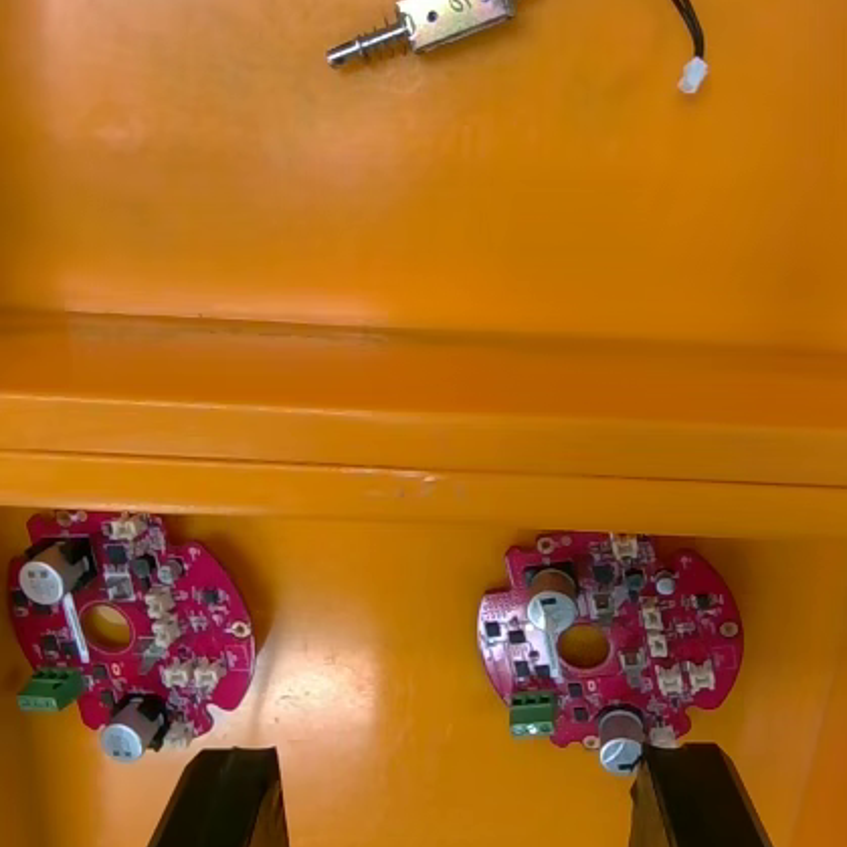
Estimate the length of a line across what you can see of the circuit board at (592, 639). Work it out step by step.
Actual size ≈ 9.1 cm
Edges: (480, 639), (742, 639)
Size in pixels = 742 − 480 = 262 px
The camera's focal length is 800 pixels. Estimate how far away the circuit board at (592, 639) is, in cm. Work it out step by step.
Distance = focal length × actual size ÷ size in pixels = 800 × 9.1 ÷ 262 = 27.8 cm
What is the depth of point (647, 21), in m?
0.23
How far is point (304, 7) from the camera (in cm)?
22.3
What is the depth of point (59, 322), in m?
0.24
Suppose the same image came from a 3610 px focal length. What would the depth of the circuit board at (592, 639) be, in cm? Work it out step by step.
Distance = focal length × actual size ÷ size in pixels = 3610 × 9.1 ÷ 262 = 125.4 cm
